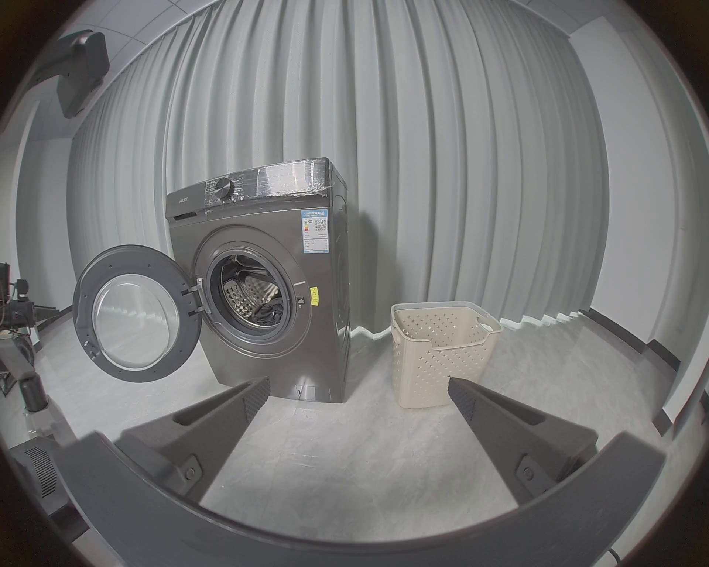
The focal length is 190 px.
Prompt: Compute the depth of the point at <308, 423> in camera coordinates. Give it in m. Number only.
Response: 0.60

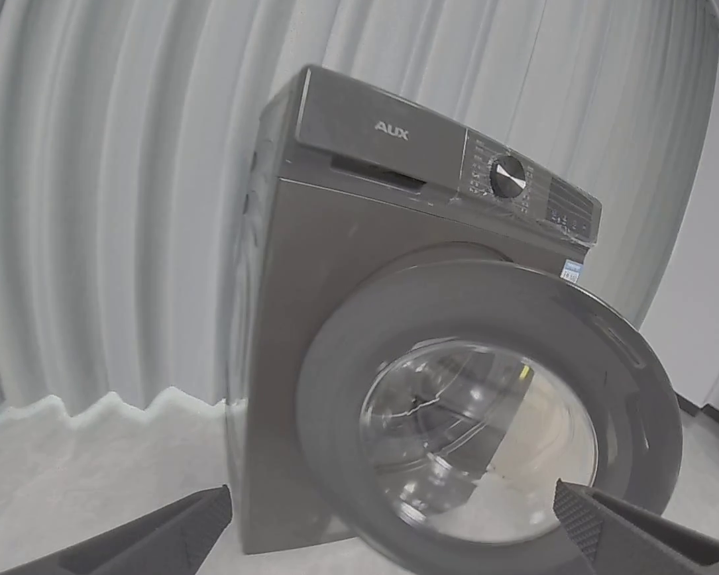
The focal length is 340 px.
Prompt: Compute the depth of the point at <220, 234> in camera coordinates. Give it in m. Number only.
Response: 0.81

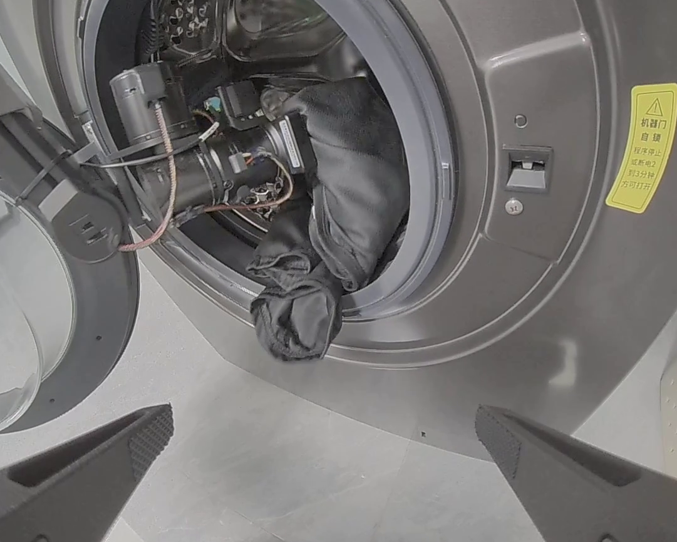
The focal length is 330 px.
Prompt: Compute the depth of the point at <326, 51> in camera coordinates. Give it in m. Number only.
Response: 0.38

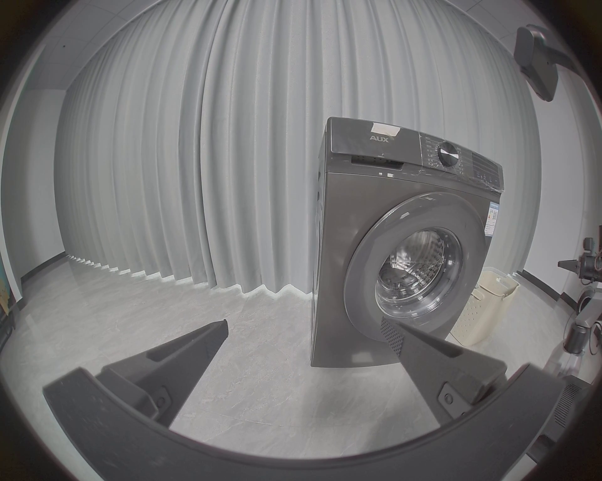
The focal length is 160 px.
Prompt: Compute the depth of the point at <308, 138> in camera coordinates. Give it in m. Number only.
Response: 0.72

